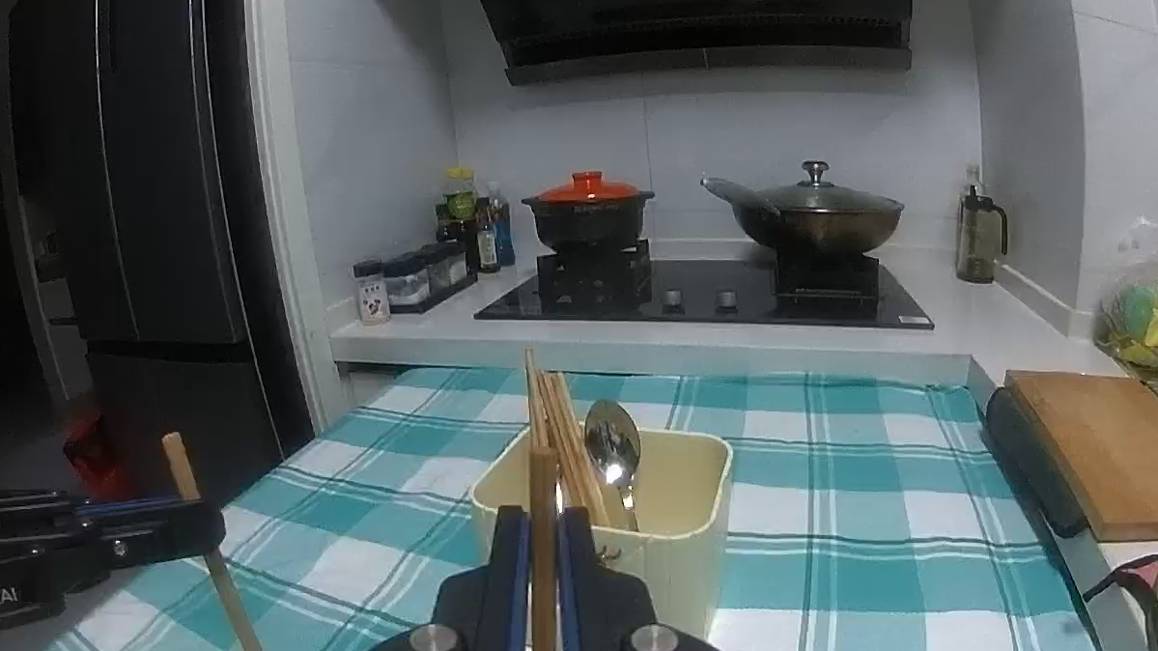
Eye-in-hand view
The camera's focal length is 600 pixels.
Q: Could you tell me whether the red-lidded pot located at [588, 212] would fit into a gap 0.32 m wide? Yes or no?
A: yes
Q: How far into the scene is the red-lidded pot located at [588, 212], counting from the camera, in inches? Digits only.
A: 40.2
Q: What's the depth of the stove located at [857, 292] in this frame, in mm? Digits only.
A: 887
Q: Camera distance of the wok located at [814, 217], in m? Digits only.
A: 0.830
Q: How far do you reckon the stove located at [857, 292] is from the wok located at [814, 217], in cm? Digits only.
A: 16.0
